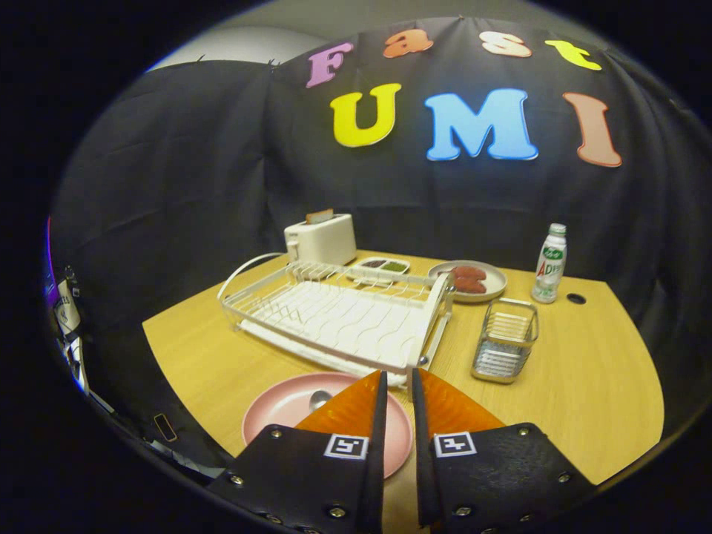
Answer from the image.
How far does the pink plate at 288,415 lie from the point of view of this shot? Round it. 25 cm
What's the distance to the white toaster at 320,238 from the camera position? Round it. 66 cm
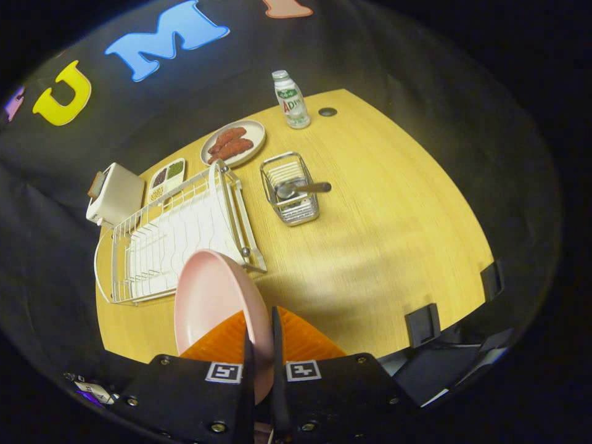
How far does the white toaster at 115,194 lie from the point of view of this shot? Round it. 41 cm
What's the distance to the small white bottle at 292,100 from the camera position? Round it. 39 cm
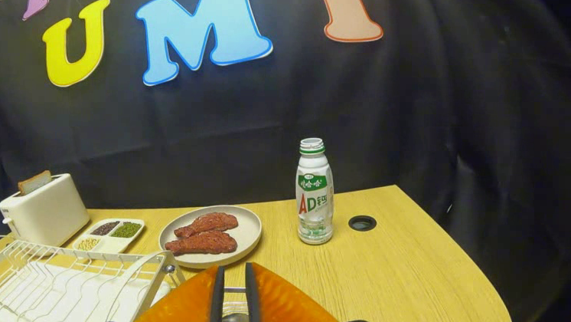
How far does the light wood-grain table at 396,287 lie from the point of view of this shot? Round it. 28 cm
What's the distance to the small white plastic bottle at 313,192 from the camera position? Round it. 38 cm
